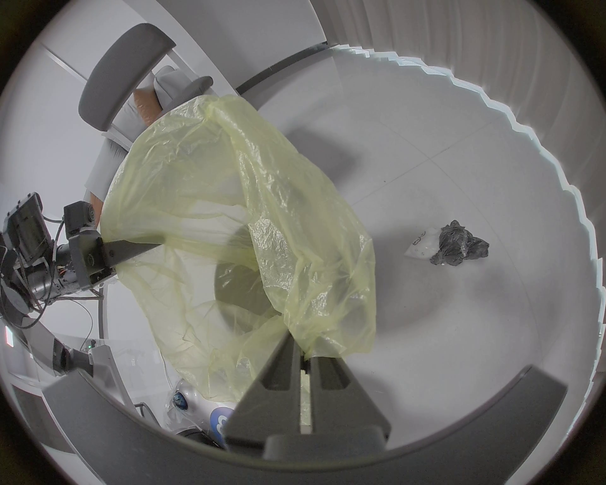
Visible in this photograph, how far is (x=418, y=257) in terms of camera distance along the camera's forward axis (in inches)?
13.89

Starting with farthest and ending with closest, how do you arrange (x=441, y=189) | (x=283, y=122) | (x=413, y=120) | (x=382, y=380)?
(x=283, y=122) → (x=413, y=120) → (x=441, y=189) → (x=382, y=380)

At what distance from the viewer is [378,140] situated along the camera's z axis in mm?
516

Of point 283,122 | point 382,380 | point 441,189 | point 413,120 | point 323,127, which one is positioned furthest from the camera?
point 283,122

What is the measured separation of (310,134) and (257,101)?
2.727ft

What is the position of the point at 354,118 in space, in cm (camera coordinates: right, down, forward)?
(22.5, -54.5, 59.4)

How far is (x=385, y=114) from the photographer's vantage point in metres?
0.542

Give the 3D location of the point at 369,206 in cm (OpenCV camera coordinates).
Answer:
(19.8, -11.1, 46.3)

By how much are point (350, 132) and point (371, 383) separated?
851 mm

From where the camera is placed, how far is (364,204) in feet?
1.542

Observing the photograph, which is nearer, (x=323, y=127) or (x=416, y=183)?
(x=416, y=183)

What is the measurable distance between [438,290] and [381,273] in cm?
15.9

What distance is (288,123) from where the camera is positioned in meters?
0.746

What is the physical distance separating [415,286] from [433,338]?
14.3 cm

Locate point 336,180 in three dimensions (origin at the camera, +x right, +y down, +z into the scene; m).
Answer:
(0.114, -0.214, 0.531)

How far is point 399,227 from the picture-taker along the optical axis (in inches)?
16.27

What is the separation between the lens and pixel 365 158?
515 mm

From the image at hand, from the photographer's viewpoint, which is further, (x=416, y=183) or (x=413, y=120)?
(x=413, y=120)

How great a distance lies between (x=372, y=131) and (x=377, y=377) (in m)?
0.818

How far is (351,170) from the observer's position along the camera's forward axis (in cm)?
52.1

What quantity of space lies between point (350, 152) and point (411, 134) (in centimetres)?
25.3

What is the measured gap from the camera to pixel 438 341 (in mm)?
291

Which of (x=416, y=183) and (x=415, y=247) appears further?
(x=416, y=183)
